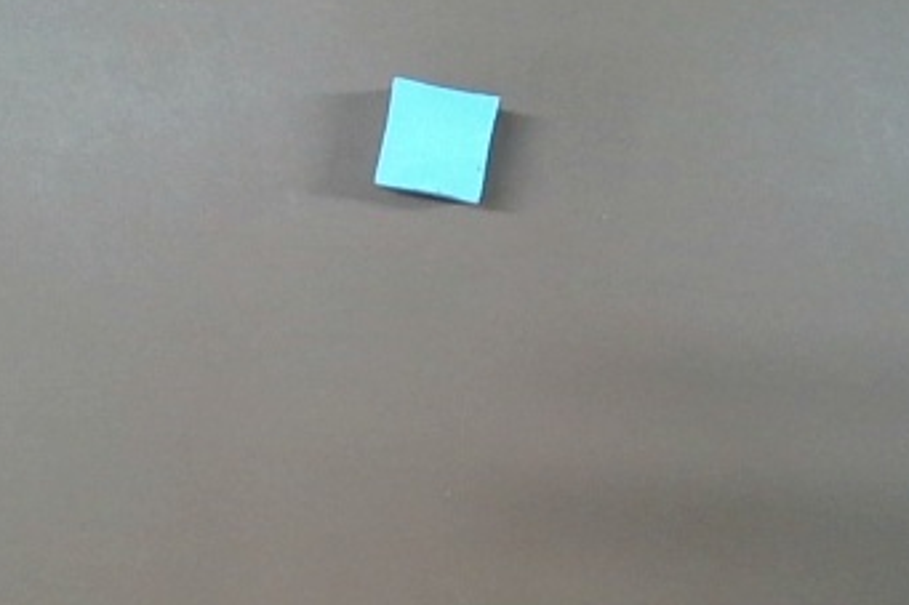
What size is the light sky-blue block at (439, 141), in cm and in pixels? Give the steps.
True size ≈ 5.9 cm
Opposite edges: (383, 131), (488, 150)
Size in pixels = √((488 − 383)² + (150 − 131)²) = 107 px
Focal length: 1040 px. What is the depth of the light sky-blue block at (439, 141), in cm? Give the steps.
Distance from the camera = focal length × true size / size in pixels = 1040 × 5.9 / 107 = 57.3 cm
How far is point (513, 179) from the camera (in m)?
0.63
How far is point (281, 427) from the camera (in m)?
0.66
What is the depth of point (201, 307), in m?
0.65
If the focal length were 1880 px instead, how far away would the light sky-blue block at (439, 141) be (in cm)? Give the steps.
Distance from the camera = focal length × true size / size in pixels = 1880 × 5.9 / 107 = 103.7 cm
